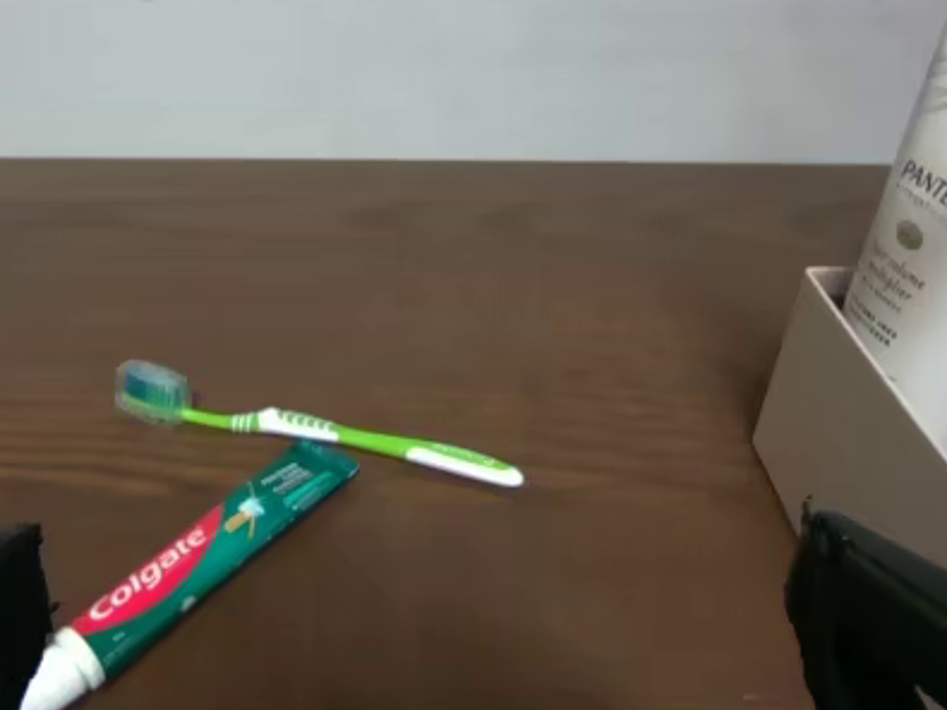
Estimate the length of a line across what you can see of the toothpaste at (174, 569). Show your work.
True size ≈ 2.1 cm
Opposite edges: (160, 552), (198, 598)
Size in pixels = √((198 - 160)² + (598 - 552)²) = 60 px
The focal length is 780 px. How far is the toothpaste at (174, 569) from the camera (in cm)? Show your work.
Depth = focal length · true size / size in pixels = 780 · 2.1 / 60 = 27.3 cm
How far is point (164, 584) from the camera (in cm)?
26.6
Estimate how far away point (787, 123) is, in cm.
59.4
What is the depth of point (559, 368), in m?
0.398
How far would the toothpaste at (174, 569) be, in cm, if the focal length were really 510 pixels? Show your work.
Depth = focal length · true size / size in pixels = 510 · 2.1 / 60 = 17.9 cm
